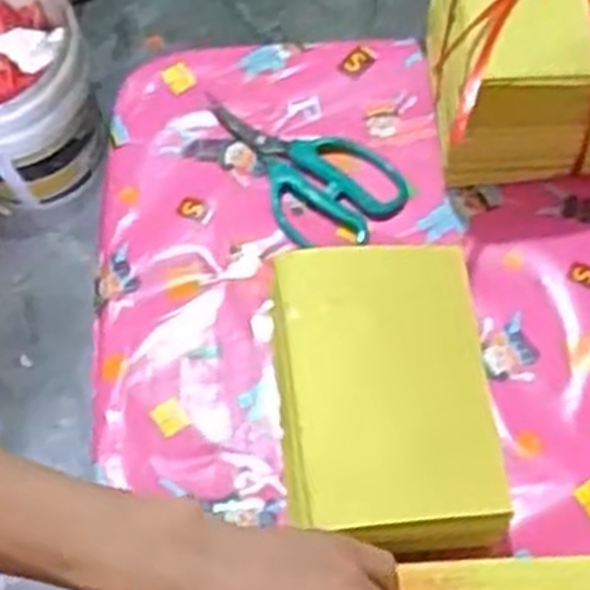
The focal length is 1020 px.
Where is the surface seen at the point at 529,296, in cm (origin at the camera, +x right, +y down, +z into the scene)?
(14.7, 0.1, 63.9)

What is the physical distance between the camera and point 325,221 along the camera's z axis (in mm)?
669

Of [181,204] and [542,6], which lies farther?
[181,204]

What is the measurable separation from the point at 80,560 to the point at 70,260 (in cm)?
112.8

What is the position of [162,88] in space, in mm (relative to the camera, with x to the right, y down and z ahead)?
(-92, -143, 716)

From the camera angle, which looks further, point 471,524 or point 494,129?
point 494,129

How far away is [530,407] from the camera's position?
615 millimetres

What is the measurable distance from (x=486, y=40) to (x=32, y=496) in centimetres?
34.9

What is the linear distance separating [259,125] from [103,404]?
21.4cm

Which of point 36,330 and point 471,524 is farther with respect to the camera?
point 36,330

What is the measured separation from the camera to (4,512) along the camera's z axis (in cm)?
39.1

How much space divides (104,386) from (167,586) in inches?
9.71

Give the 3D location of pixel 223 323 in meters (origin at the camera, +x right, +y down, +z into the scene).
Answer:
(-0.045, 0.018, 0.649)

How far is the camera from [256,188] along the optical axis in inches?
26.84

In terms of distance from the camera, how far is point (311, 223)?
2.199 ft

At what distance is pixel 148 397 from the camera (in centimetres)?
63.2

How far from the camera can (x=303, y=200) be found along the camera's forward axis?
67.6cm

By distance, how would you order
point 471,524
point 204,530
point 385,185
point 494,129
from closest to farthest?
1. point 204,530
2. point 471,524
3. point 494,129
4. point 385,185

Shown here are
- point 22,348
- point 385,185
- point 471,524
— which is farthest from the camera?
point 22,348

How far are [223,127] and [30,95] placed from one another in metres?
0.686

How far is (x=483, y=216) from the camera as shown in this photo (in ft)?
2.181

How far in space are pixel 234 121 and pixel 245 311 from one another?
13.4cm

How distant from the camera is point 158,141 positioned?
0.701 m
